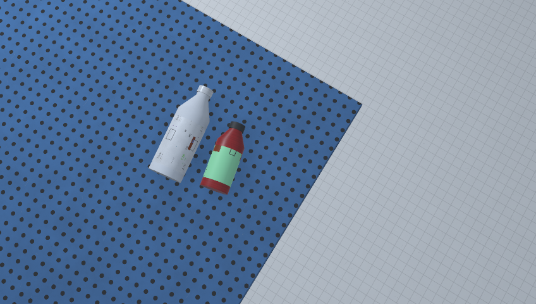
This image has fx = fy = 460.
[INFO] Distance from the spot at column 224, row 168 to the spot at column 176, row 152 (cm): 9.3 cm
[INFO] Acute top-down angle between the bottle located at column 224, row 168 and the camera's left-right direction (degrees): 71°
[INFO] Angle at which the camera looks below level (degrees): 78°
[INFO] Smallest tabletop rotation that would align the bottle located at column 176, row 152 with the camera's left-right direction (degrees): 66°
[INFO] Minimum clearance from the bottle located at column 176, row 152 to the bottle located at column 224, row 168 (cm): 2.9 cm
